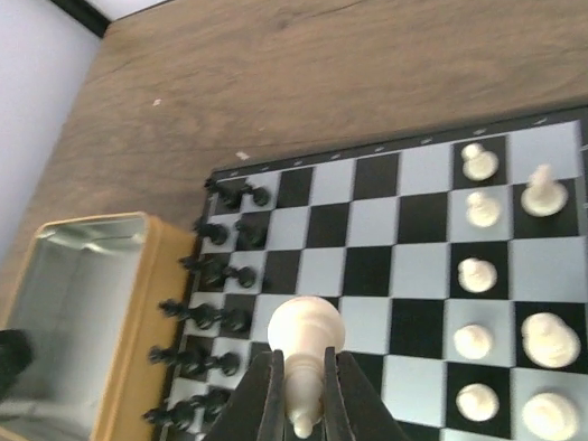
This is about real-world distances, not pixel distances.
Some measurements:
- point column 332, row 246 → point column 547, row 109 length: 146mm.
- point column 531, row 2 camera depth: 285mm.
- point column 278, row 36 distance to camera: 426mm.
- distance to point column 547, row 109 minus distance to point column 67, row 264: -230mm.
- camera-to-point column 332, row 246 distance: 284mm.
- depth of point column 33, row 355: 194mm.
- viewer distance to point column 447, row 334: 225mm.
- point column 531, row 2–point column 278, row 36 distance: 226mm.
